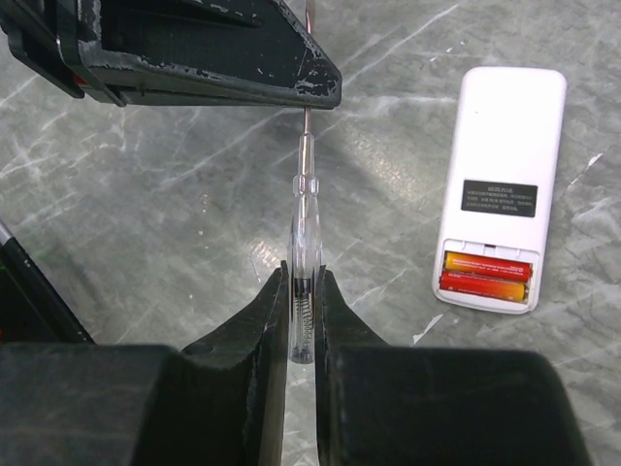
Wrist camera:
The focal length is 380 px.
Input: How much farther off is pixel (75,116) than pixel (509,192)?
Output: Approximately 98 mm
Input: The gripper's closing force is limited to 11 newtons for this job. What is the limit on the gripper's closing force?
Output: The closing force is limited to 11 newtons.
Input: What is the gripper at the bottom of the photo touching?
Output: Its fingers are around the clear handle of a thin screwdriver-like tool.
Input: how far away is the white remote control at (500,183) from pixel (595,130)
Output: Approximately 65 mm
Input: How far from the camera would you say the white remote control at (500,183) is?
Output: Approximately 203 mm
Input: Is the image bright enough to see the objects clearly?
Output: Yes, it is well lit.
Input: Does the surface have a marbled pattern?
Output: Yes, it does.
